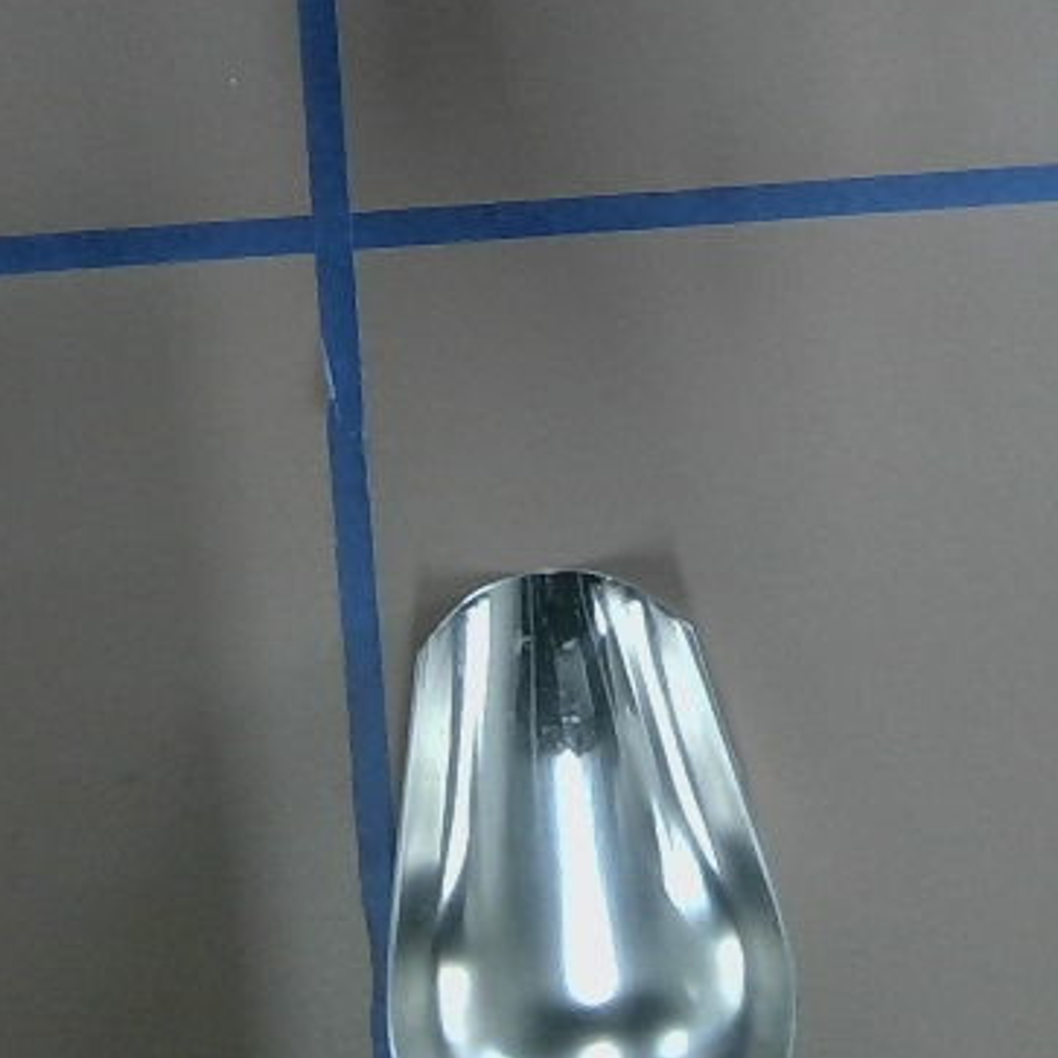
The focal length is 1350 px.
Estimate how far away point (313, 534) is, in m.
0.355
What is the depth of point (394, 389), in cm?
35.6
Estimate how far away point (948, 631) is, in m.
0.366
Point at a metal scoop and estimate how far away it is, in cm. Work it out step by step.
Location: (578, 858)
Opposite edges: (397, 814), (750, 814)
Size in the image = 750 - 397 = 353 px
Physical size: about 9.1 cm
Depth = focal length * physical size / size in the image = 1350 * 9.1 / 353 = 34.8 cm
